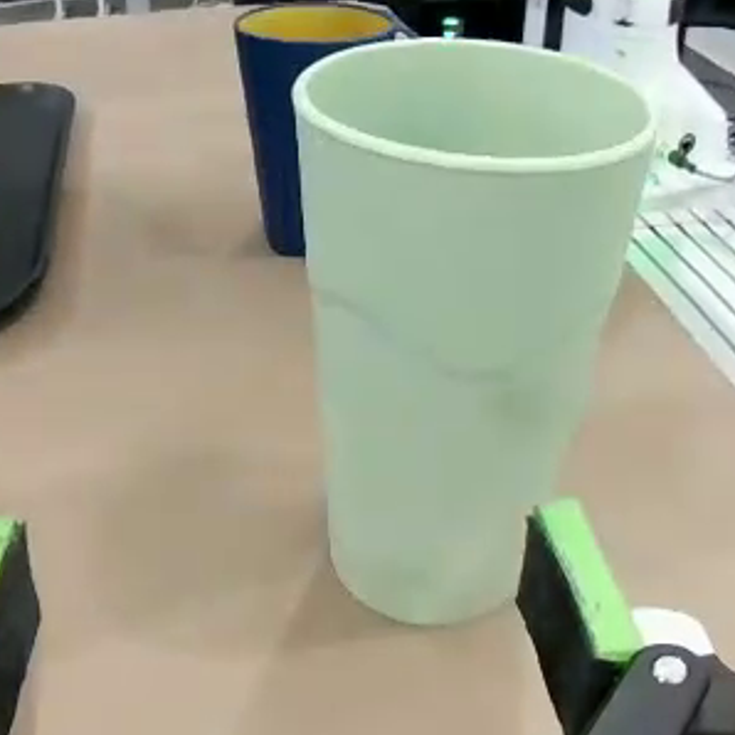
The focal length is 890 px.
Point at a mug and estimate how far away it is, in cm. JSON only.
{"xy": [272, 146], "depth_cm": 42.9}
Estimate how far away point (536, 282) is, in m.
0.19
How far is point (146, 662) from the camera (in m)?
0.26
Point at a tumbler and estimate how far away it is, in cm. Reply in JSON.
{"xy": [467, 349], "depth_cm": 19.8}
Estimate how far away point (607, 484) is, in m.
0.31
